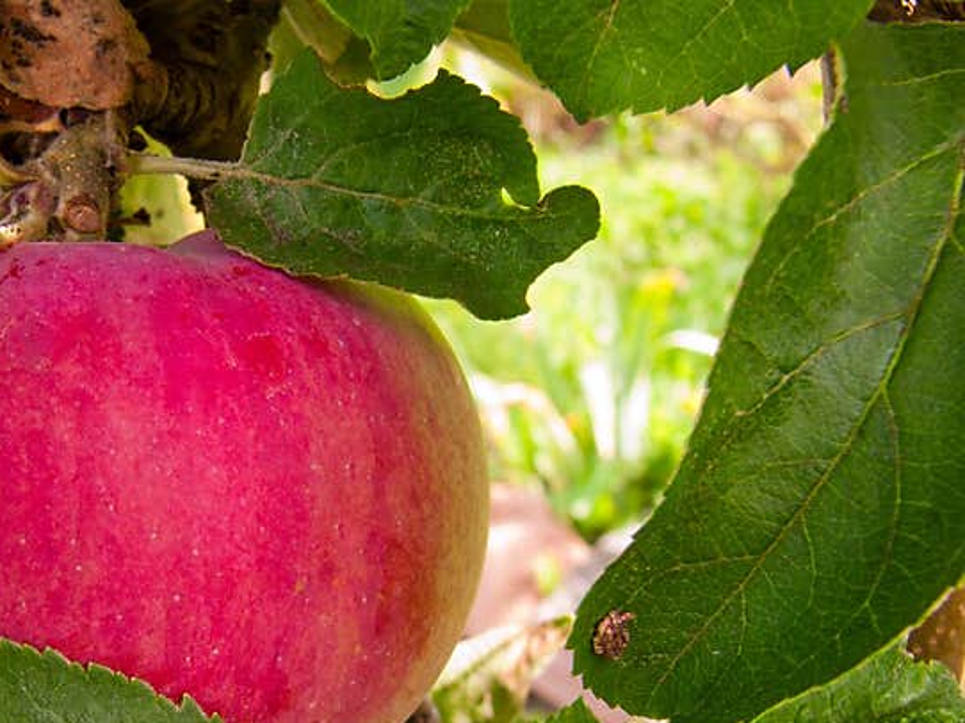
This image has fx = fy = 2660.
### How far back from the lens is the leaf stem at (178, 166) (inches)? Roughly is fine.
About 12 in.

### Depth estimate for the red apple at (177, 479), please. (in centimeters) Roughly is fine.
Looks like 27 cm.

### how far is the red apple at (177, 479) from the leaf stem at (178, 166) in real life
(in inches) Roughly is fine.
Roughly 2 in in a straight line.

